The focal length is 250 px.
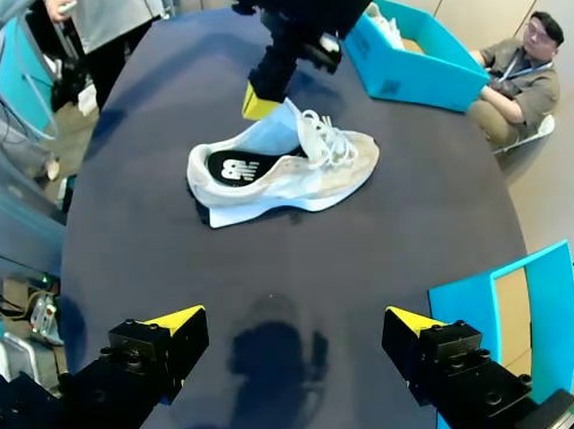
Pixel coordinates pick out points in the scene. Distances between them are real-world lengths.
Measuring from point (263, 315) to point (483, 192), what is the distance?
0.50 metres

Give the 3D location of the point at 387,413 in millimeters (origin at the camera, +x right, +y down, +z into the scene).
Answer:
(150, 301, 260)

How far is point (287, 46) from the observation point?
160 millimetres

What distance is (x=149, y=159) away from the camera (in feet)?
1.31

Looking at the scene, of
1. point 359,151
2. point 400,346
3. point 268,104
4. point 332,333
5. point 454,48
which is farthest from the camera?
point 454,48

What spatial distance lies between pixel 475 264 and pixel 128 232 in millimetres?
614

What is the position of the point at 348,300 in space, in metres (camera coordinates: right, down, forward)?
(0.086, 0.122, 0.327)

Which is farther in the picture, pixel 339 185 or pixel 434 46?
pixel 434 46

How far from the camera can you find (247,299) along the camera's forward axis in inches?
12.70

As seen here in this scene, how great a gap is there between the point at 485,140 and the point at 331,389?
673 mm

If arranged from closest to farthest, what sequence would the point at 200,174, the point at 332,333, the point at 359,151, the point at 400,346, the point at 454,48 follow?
the point at 400,346
the point at 200,174
the point at 332,333
the point at 359,151
the point at 454,48

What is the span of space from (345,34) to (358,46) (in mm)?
436

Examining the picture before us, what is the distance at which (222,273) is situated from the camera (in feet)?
1.10

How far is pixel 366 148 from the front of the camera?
0.35 metres

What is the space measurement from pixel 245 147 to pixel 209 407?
1.228 ft

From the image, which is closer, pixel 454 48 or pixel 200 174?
pixel 200 174

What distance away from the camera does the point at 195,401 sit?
0.853ft

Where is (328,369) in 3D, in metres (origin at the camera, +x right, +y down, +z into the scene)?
(0.055, 0.214, 0.290)

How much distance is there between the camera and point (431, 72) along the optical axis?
0.39m

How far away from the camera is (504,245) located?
0.37 m

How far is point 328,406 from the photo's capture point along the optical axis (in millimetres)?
268

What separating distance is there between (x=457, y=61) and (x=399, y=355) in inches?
29.50

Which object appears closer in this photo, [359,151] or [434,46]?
[359,151]
